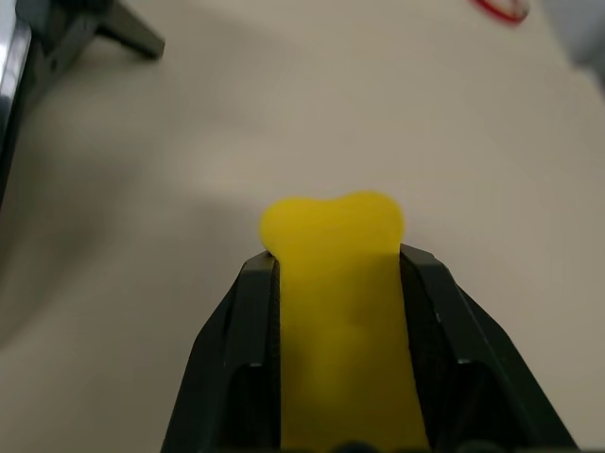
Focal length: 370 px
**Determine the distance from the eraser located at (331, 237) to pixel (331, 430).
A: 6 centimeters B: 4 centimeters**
B

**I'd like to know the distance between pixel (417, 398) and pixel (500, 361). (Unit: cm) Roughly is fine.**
2 centimeters

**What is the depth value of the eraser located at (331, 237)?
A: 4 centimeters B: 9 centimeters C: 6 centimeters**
B

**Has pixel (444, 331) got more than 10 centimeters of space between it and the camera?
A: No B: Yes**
A

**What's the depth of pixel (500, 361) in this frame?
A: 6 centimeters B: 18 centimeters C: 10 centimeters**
A

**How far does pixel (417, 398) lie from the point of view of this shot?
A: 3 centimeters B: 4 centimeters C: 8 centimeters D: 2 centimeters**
C

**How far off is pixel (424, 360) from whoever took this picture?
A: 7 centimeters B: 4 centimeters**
A

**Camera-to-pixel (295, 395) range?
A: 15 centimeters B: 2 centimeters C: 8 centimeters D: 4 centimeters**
C

